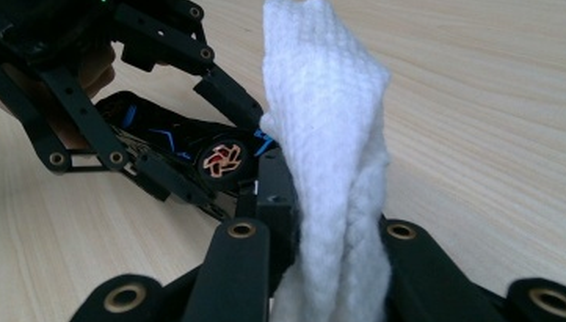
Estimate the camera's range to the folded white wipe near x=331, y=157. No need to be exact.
Measured from the camera, the folded white wipe near x=331, y=157 is 0.08 metres away.

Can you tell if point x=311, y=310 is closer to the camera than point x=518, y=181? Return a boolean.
true

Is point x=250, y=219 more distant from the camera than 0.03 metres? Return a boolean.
true

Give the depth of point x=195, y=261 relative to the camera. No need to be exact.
The estimated depth of point x=195, y=261 from the camera is 0.18 metres.

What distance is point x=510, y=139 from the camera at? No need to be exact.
Point x=510, y=139 appears at a camera distance of 0.18 metres.

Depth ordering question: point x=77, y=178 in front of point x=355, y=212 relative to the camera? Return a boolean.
false

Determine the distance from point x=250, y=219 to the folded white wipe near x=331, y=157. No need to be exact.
The distance from point x=250, y=219 to the folded white wipe near x=331, y=157 is 0.02 metres.

